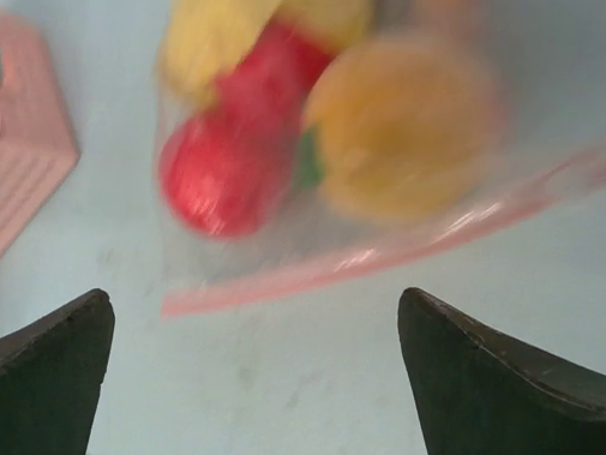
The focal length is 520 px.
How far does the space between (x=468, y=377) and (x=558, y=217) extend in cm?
17.4

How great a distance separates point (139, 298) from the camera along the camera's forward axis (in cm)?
39.6

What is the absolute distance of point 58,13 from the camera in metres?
0.521

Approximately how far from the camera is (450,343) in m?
0.111

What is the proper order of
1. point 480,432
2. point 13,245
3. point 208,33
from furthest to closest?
point 13,245
point 208,33
point 480,432

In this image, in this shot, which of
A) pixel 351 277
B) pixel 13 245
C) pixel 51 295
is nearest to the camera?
pixel 351 277

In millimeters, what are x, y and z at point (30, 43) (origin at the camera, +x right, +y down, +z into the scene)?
(-273, -184, 495)

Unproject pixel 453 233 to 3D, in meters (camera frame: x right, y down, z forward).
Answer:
(0.077, 0.003, 0.275)

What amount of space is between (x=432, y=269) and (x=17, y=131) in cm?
34.4

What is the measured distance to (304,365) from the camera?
30.9 cm

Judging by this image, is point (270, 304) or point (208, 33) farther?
point (270, 304)

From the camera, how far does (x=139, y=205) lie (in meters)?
0.410

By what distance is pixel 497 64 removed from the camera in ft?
0.901

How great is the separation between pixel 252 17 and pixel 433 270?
15.4cm

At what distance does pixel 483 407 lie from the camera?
0.096m

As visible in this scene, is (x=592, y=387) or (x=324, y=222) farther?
(x=324, y=222)

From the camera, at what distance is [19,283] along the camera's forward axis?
0.495 meters

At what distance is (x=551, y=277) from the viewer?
0.812 ft

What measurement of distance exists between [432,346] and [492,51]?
20.5 centimetres

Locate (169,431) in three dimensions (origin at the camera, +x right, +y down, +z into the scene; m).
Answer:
(-0.096, 0.147, 0.361)

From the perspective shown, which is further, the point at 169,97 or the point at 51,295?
the point at 51,295

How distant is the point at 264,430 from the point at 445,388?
0.231 meters

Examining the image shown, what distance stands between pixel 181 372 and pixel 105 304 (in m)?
0.240
